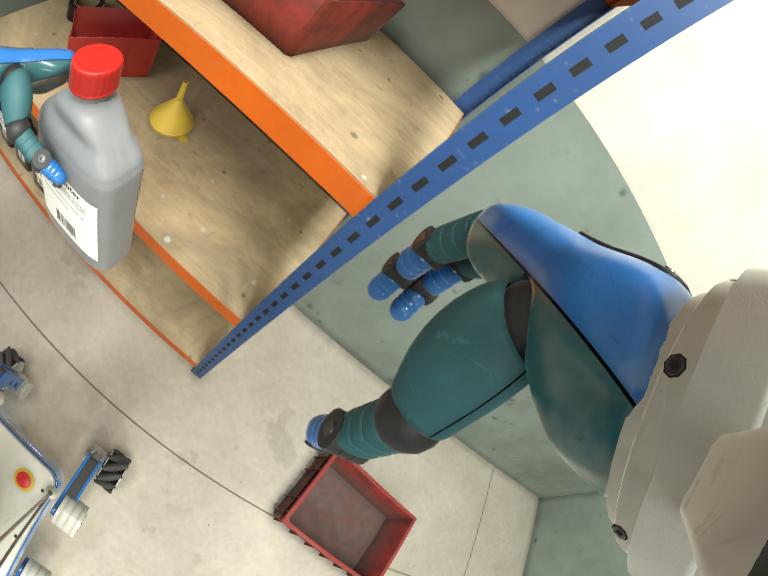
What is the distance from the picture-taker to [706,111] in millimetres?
477

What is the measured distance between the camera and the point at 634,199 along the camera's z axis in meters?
0.67

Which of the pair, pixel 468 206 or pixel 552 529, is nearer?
pixel 468 206

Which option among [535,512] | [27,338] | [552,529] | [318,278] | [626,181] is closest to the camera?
[318,278]

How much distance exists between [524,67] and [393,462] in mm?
1401

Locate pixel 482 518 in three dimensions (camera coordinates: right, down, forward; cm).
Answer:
(49.3, 115.4, 155.4)

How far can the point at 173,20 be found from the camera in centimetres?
30.1

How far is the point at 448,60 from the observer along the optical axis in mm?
637

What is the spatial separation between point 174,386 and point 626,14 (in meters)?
1.25

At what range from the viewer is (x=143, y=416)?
0.88 m

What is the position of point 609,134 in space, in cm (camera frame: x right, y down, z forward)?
(46.0, -31.3, 61.0)

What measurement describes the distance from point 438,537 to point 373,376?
31.30 inches

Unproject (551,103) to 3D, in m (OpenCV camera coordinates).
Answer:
(0.138, -0.152, 0.256)

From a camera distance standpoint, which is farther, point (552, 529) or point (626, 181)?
point (552, 529)

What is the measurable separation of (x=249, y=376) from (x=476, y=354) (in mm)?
1206

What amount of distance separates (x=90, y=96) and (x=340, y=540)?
4.527 feet

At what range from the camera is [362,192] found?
389 mm

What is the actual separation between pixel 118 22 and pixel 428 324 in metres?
1.10

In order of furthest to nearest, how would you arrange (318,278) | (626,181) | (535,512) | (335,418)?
1. (535,512)
2. (626,181)
3. (318,278)
4. (335,418)

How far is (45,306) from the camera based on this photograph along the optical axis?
0.77 metres

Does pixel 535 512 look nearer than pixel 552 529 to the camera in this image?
No

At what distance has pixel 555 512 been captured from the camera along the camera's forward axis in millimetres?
1741

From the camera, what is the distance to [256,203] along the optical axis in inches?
31.56
